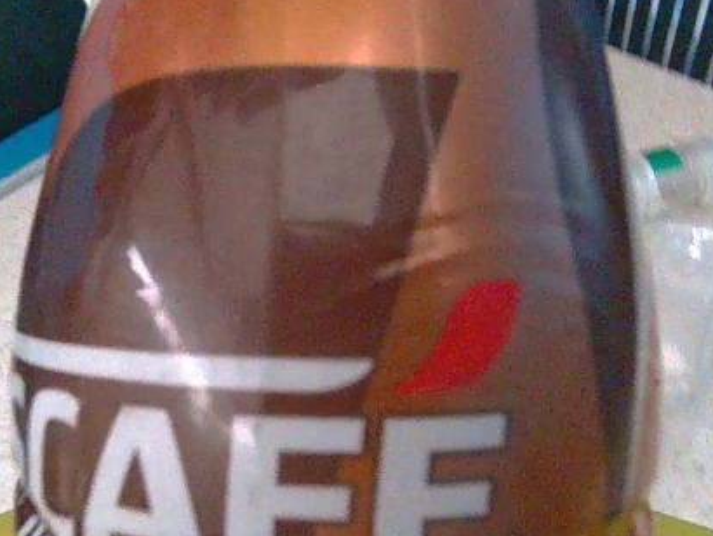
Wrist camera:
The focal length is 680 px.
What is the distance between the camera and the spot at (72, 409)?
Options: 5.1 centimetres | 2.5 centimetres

5.1 centimetres

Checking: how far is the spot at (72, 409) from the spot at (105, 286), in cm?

1.0 centimetres

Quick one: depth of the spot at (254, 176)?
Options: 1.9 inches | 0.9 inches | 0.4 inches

1.9 inches

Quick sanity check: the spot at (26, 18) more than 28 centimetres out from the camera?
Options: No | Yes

Yes

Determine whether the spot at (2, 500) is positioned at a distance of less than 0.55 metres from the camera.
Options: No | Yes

Yes

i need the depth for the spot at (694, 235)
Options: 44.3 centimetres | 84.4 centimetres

44.3 centimetres

